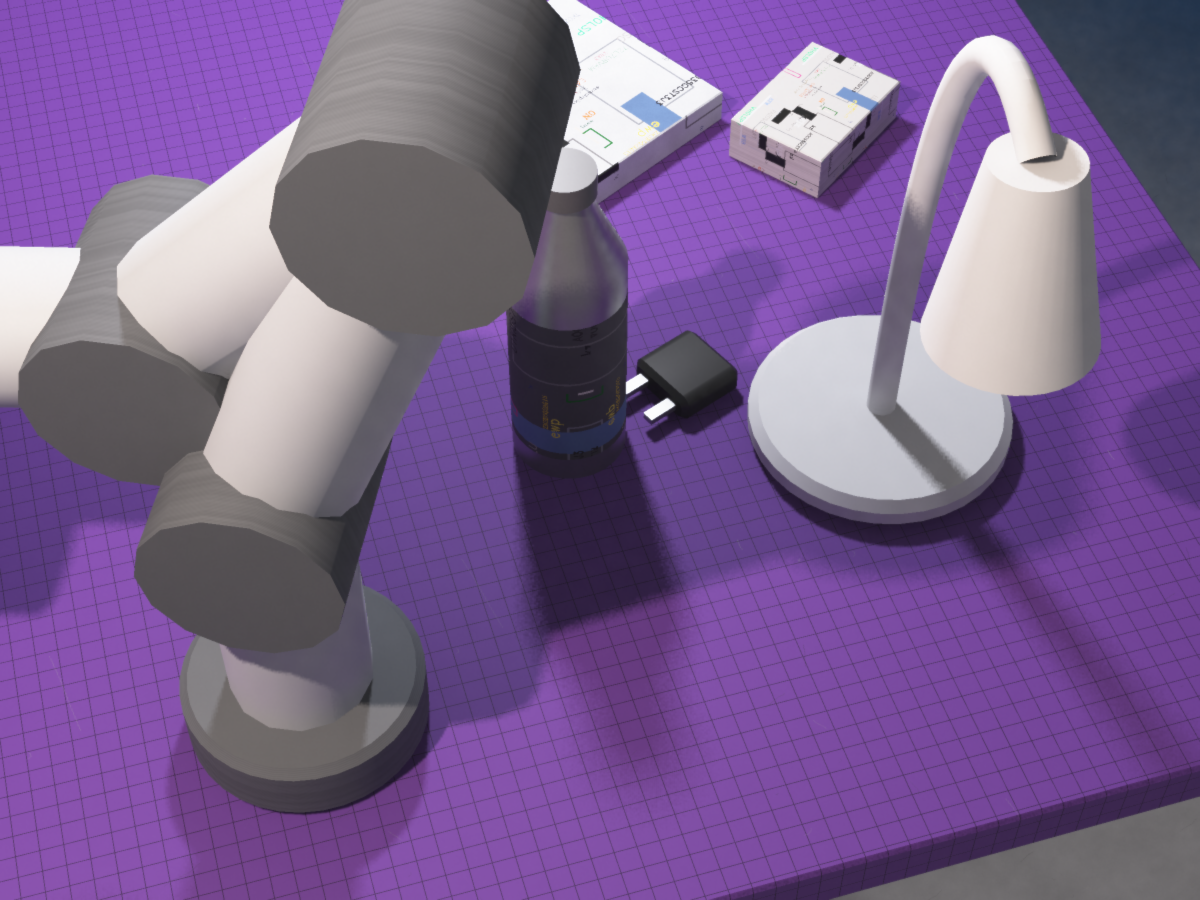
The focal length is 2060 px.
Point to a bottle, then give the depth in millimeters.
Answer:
(571, 334), 971 millimeters

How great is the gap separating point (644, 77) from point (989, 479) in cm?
34.3

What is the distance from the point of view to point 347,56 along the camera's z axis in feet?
2.148

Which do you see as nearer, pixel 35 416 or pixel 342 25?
pixel 342 25

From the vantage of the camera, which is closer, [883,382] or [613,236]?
[613,236]

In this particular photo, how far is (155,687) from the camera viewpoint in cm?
97.1

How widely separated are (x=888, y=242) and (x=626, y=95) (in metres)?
0.180

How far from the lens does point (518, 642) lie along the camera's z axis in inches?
38.89

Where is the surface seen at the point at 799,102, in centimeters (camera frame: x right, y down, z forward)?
(11.6, -20.1, 119.6)

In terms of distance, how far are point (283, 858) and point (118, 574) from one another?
0.602ft

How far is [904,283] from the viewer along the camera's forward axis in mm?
978

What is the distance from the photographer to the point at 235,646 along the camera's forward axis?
2.768 ft

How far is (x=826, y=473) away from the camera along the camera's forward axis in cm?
103.2

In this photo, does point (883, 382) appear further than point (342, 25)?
Yes

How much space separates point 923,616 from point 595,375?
197 millimetres

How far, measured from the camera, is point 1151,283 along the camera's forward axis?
3.748ft

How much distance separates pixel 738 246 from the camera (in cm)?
116.1

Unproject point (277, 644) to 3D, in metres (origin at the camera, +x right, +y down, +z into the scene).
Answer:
(-0.131, 0.079, 0.838)
